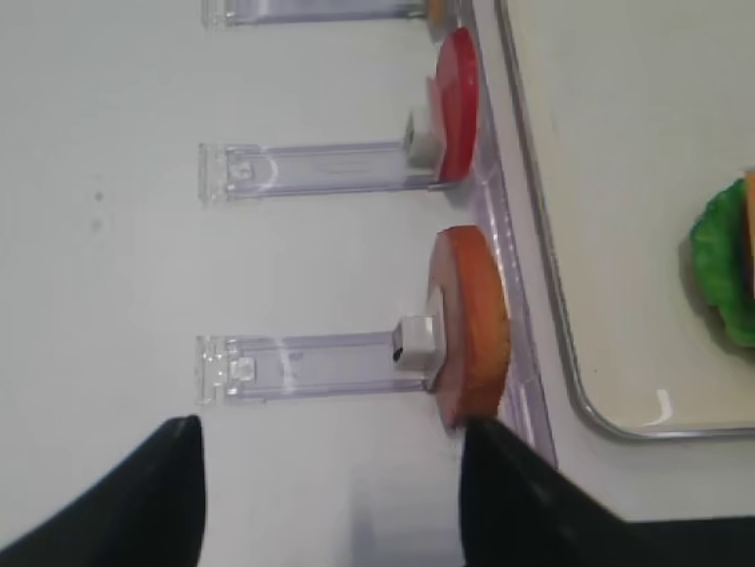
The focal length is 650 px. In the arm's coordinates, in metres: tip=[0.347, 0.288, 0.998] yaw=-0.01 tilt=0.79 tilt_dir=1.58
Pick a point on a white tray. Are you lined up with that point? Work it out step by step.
White tray: pixel (635, 90)
Where the gripper would land if it went straight down: (340, 531)
Gap right in the picture ≈ 0.199 m
Gap up in the picture ≈ 0.271 m
Picture right, in the arm's axes = (cos(yaw), sin(yaw)) = (cos(-0.01), sin(-0.01)) = (1.000, -0.010)
Picture up, in the arm's axes = (-sin(yaw), cos(yaw)) = (0.010, 1.000)
Move = gap right * picture right + gap up * picture up = 0.199 * (1.000, -0.010) + 0.271 * (0.010, 1.000) = (0.202, 0.269) m
Goal = tip + move = (0.347, 0.288) + (0.202, 0.269) = (0.549, 0.557) m
Distance to move = sqrt(0.202^2 + 0.269^2) = 0.336 m
Lined up (within 0.02 m)? 0.336 >= 0.02, so no
